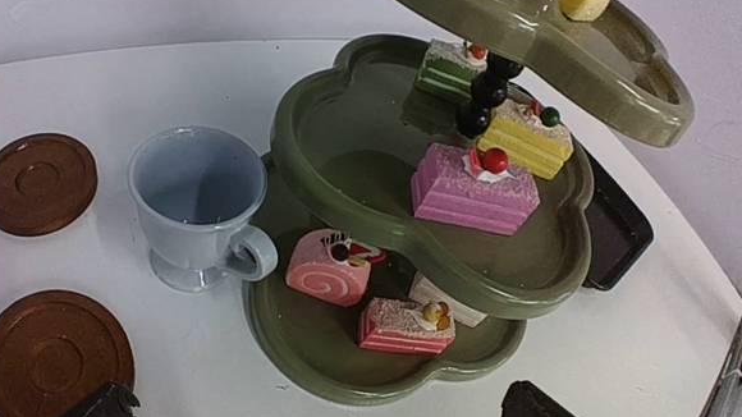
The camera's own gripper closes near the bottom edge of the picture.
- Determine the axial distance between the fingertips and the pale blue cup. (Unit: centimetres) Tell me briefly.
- Approx. 21.6 cm.
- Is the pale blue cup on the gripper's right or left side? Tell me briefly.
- Left, I think.
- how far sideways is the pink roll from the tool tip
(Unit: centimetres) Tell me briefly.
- 0.6 cm right to line up with the pink roll.
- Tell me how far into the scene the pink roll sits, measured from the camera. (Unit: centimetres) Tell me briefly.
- Approximately 30.1 cm.
